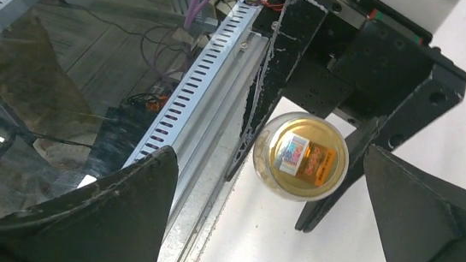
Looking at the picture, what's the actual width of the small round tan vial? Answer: 0.046 m.
